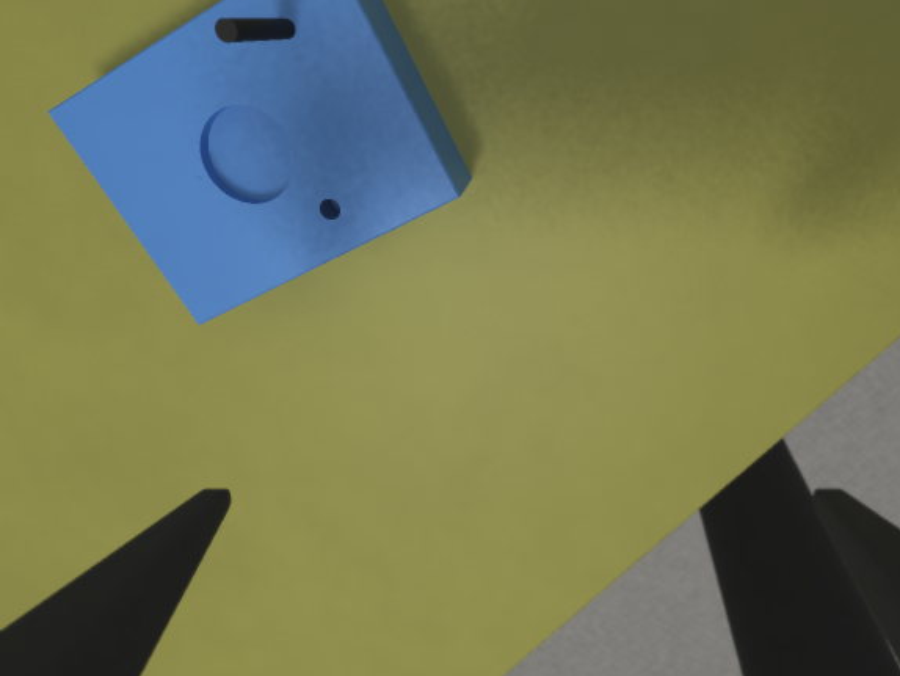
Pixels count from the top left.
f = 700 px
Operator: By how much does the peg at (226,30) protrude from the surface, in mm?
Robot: 31
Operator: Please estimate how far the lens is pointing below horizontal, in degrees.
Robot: 64
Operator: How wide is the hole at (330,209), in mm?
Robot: 5
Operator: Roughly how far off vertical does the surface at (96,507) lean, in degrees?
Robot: 90
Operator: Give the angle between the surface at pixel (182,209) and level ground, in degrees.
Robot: 0
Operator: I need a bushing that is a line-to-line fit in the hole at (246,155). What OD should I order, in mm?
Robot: 24
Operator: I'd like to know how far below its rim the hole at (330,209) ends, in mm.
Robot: 10
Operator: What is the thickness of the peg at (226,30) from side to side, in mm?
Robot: 4
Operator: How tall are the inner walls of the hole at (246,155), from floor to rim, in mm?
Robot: 4
